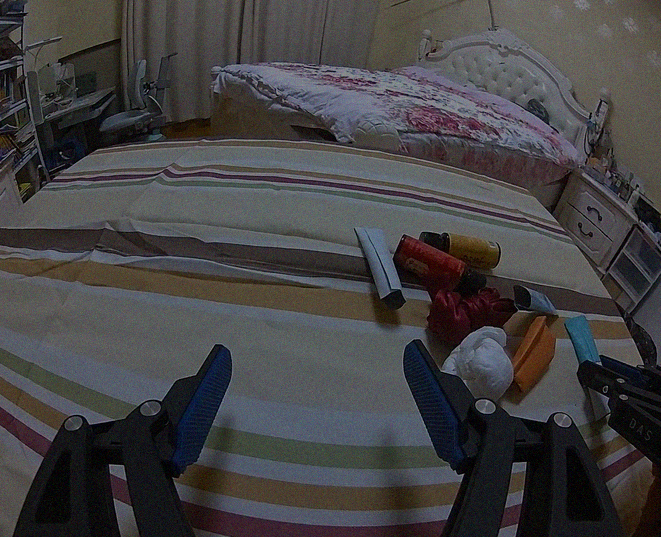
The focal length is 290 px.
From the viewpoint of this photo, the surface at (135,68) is 134.7 centimetres away.
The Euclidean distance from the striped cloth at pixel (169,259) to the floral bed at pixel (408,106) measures 73.1 centimetres.
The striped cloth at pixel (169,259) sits 19.4 centimetres from the camera.
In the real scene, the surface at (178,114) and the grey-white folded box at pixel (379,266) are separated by 283.8 centimetres, point to point.
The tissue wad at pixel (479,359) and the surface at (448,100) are 145.1 centimetres apart.
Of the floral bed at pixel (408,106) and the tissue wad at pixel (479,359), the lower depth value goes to the tissue wad.
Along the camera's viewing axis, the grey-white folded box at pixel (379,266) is 19.2 centimetres out.
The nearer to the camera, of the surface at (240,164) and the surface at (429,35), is the surface at (240,164).
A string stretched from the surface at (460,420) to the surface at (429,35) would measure 330.1 centimetres.
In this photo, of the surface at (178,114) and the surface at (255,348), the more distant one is the surface at (178,114).
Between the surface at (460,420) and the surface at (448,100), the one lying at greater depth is the surface at (448,100).
